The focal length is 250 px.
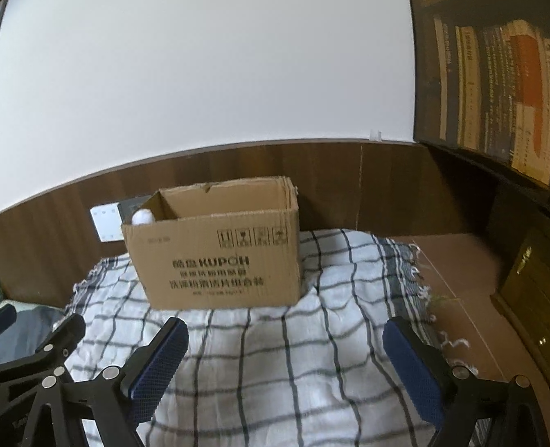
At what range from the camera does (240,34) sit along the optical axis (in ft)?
1.25

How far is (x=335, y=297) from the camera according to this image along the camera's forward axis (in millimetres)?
357

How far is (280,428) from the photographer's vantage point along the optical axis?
19.4 centimetres

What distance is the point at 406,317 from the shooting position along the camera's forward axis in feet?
1.00

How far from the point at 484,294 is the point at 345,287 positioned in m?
0.28

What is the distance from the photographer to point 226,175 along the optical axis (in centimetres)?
46.5

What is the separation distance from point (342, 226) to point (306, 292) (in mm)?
208

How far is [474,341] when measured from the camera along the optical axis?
0.26 m

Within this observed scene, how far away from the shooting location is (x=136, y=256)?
0.31 metres

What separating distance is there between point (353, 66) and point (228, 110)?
0.853 feet

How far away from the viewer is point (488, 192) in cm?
47.2

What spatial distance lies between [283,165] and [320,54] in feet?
0.78

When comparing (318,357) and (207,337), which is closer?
(318,357)

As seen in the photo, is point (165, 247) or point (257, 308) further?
point (257, 308)

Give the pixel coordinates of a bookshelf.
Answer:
(527,91)

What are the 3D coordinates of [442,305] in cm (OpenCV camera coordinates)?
(27.4, 12.9, 33.1)

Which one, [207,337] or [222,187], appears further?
[222,187]

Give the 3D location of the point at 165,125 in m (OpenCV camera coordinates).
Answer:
(-0.223, -0.205, 0.456)
